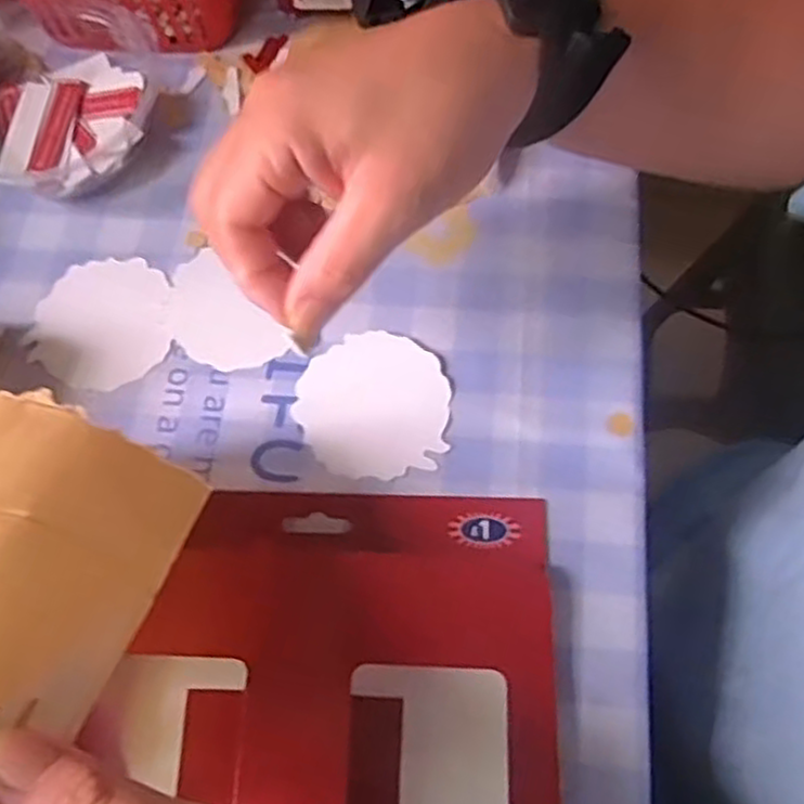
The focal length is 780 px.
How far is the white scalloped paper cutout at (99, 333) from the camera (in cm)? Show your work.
Edge pixels: (29, 330), (172, 330)
True size ≈ 6.9 cm
Apparent size = 172 - 29 = 143 px
Depth = focal length · true size / apparent size = 780 · 6.9 / 143 = 37.6 cm
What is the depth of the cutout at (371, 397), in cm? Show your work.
Edge pixels: (290, 409), (450, 409)
True size ≈ 7.3 cm
Apparent size = 450 - 290 = 160 px
Depth = focal length · true size / apparent size = 780 · 7.3 / 160 = 35.6 cm
